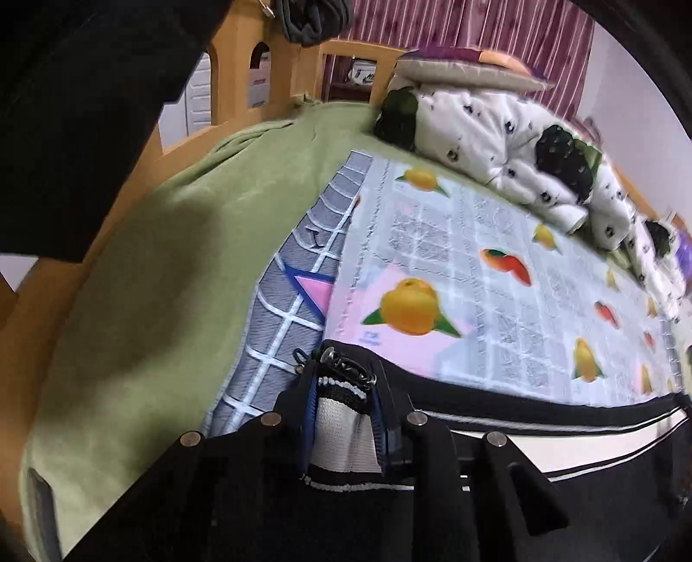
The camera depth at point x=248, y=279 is 21.4 cm.
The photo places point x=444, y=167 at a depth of 47.5 cm.
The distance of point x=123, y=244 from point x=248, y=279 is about 15.5 cm.
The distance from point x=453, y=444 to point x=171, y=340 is 18.8 cm.
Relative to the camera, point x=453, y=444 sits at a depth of 6.5 cm.
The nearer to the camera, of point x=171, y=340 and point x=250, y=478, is point x=250, y=478.
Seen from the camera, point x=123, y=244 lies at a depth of 20.3 cm.
